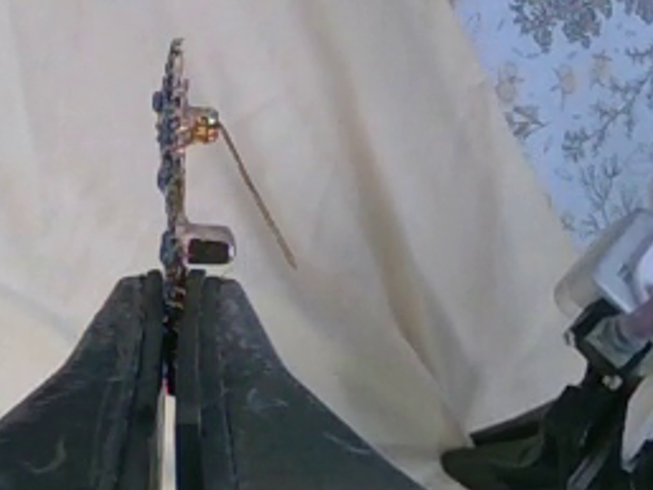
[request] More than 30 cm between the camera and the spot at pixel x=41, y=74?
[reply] yes
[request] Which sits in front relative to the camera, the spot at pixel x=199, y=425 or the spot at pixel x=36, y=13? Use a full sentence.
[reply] For the spot at pixel x=199, y=425 versus the spot at pixel x=36, y=13, closer to the camera is the spot at pixel x=199, y=425.
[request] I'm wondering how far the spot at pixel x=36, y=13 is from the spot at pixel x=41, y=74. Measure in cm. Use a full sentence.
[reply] A string stretched from the spot at pixel x=41, y=74 to the spot at pixel x=36, y=13 would measure 2.2 cm.
